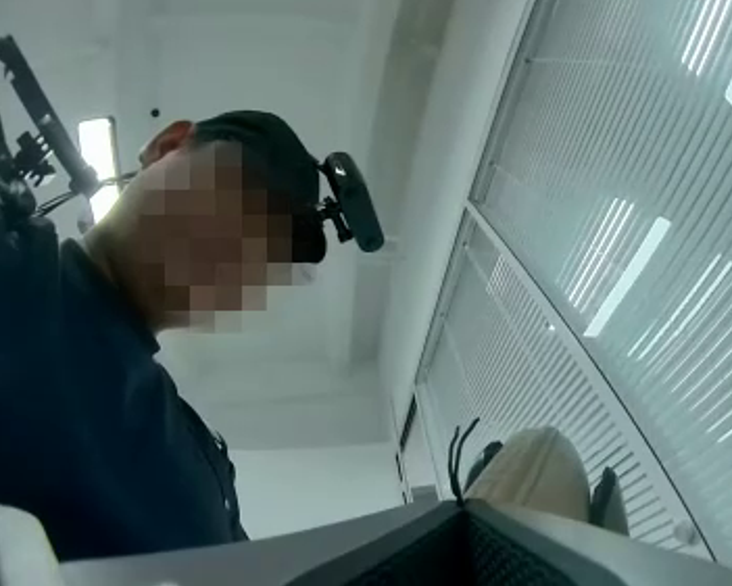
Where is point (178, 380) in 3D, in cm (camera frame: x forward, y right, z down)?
(310.0, -194.5, 81.0)

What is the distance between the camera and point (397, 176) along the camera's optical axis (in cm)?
225.1

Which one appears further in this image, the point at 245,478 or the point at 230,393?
the point at 230,393

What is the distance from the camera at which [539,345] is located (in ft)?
2.33

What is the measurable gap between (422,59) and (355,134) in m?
0.63

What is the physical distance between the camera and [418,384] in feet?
6.02

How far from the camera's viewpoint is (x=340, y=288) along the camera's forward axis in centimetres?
270.1

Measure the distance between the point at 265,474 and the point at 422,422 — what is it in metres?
1.55

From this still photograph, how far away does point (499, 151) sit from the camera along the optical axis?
1.02m

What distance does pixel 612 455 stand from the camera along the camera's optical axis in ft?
1.37

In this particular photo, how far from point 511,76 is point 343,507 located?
2779 millimetres

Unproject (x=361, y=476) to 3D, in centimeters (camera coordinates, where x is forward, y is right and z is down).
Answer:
(233.9, -10.0, 147.3)

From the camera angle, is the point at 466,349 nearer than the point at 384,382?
Yes

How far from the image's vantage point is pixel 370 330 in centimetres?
304.4

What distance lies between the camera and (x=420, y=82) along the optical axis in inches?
74.49

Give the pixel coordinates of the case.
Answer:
(541, 468)

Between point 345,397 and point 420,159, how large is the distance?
2.17 metres
